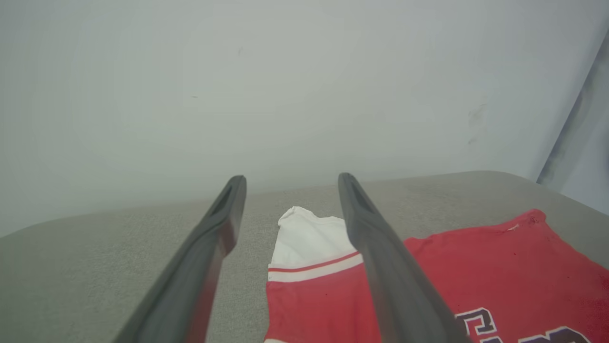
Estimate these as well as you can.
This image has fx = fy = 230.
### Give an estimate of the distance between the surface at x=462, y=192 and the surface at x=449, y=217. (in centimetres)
About 12 cm

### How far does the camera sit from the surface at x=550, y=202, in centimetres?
About 44 cm

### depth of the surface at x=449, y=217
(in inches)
About 15 in

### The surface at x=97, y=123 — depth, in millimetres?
About 464 mm

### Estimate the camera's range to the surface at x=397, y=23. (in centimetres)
About 55 cm

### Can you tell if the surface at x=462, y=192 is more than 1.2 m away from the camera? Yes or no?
No

